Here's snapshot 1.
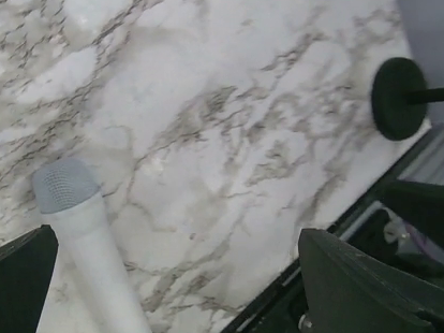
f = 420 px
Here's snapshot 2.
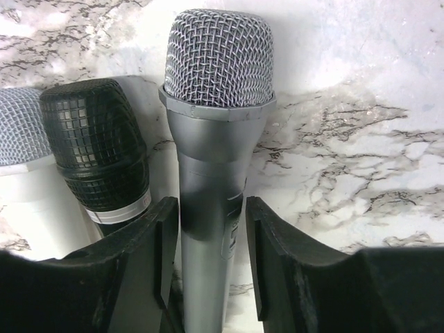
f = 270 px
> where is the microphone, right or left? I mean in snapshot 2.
left
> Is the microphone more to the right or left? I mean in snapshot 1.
left
